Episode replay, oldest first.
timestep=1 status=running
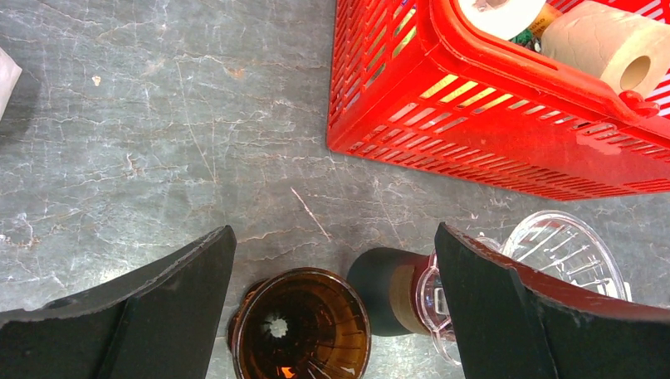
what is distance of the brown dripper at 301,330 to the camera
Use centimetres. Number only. 33.1
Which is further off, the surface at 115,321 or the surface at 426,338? surface at 426,338
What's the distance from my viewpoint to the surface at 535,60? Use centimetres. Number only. 18.2
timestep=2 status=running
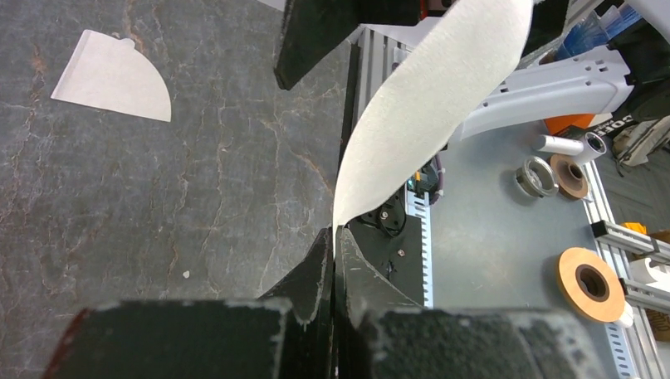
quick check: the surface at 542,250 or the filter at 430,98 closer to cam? filter at 430,98
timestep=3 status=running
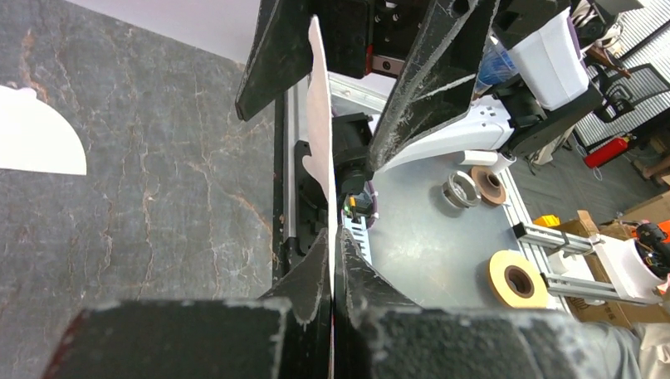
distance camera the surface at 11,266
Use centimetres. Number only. 32.6
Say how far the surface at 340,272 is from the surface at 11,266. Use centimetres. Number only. 37.7
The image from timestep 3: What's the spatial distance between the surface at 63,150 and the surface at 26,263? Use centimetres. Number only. 13.4
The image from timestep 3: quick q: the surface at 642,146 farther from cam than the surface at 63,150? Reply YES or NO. YES.
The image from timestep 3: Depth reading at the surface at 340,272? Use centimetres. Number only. 9.5
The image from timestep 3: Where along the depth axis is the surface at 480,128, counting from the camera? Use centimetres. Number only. 45.1
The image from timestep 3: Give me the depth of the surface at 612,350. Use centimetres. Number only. 72.4
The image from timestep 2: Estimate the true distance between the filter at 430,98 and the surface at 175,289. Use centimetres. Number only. 32.9
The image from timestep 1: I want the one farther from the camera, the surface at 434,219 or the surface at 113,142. surface at 434,219
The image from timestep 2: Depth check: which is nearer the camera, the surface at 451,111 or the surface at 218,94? surface at 451,111
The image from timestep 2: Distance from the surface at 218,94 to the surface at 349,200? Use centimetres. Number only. 40.2
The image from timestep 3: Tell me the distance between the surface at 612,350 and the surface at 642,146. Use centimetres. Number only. 386.2
